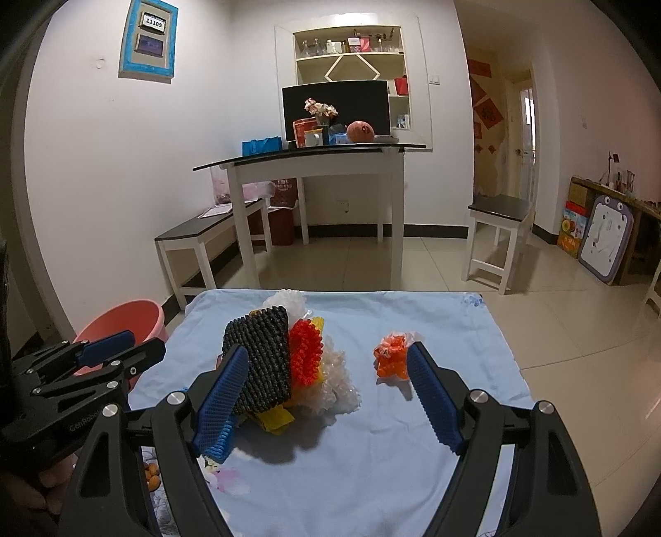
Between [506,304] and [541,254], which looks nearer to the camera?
[506,304]

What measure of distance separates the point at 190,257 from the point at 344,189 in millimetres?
1275

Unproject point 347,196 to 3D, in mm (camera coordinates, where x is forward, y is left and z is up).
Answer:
(1979, -153, 678)

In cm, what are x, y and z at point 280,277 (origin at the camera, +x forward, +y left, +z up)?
(157.9, 30.1, 1.6)

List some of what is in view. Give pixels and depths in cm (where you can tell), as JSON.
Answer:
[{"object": "black net", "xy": [260, 359]}, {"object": "orange wrapper", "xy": [391, 357], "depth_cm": 26.8}]

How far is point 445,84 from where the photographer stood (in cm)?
139.1

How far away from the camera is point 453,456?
17.3cm

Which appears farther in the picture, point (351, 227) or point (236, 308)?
point (351, 227)

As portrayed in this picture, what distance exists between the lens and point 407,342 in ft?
0.895

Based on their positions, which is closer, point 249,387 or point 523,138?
point 249,387

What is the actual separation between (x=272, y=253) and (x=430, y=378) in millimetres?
1922

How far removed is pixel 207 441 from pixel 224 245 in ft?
6.330

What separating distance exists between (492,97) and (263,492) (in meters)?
3.845

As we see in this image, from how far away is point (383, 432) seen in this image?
21.4cm

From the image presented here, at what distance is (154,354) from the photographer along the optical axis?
14.5 centimetres

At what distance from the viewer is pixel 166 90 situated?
0.913 m

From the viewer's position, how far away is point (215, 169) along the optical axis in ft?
5.083

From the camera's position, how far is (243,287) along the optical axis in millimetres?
1502
